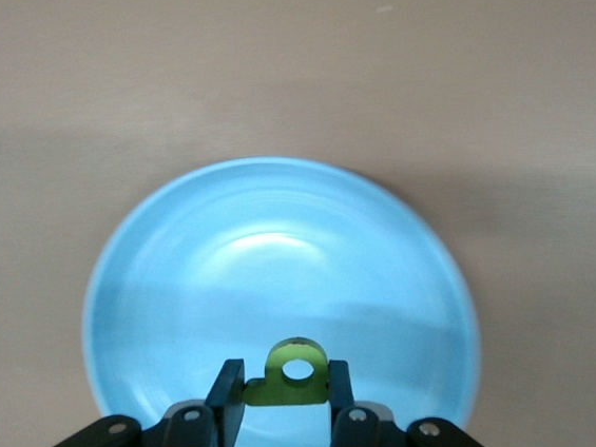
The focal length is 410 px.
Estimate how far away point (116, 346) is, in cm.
22.1
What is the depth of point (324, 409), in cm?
22.9
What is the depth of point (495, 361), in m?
0.220
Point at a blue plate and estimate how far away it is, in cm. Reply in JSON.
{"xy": [251, 254], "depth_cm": 21.9}
